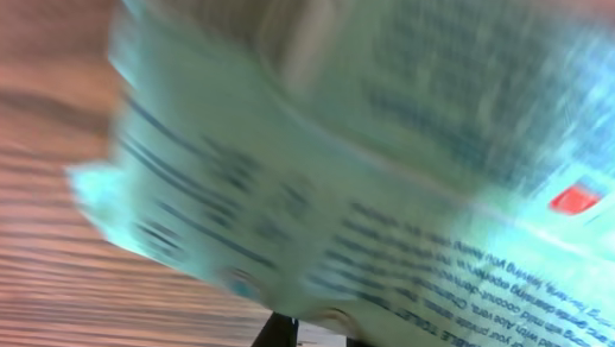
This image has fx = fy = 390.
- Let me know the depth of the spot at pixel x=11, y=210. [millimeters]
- 111 mm
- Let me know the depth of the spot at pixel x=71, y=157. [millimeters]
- 100 mm
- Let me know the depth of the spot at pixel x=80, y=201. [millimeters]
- 105 mm
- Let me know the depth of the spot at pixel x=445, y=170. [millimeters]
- 82 mm
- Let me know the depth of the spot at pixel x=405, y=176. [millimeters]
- 85 mm
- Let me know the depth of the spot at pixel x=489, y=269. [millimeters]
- 89 mm
